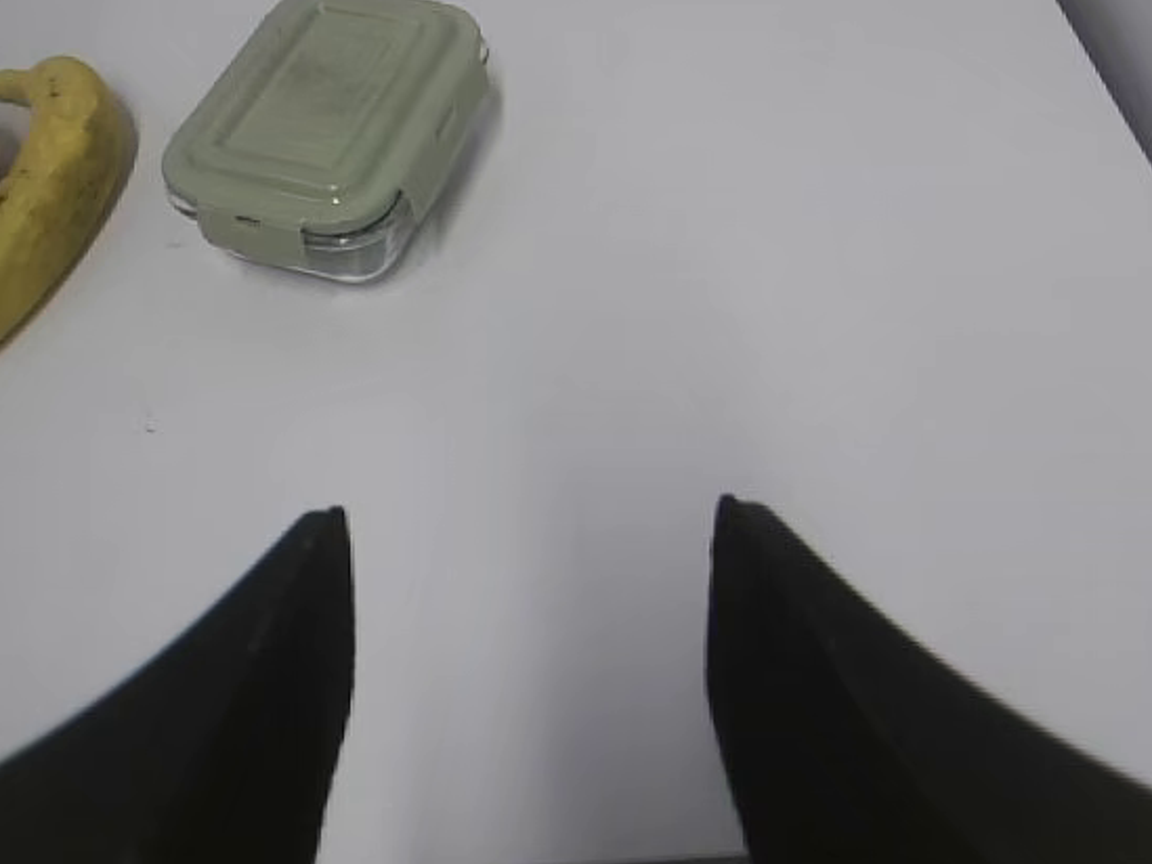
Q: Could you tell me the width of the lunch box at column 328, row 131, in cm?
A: about 10.9 cm
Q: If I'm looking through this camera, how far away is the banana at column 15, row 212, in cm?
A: about 42.8 cm
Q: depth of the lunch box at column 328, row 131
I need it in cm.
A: about 41.3 cm
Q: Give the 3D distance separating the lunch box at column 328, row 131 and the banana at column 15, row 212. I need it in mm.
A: about 136 mm
